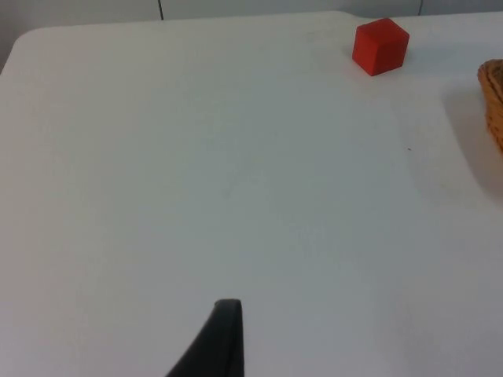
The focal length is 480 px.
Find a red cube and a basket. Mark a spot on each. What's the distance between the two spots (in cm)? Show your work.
Red cube: pixel (381, 42), depth ≈ 60.5 cm
Basket: pixel (490, 74), depth ≈ 53.5 cm
Offset in the image plane ≈ 11.6 cm
Depth offset = 60.5 - 53.5 = 7.0 cm
Distance = √(offset in the image plane² + depth offset²) = √(11.6² + 7.0²) = 13.5 cm
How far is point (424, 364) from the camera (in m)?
0.39
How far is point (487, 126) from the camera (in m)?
0.57
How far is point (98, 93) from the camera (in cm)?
62.5
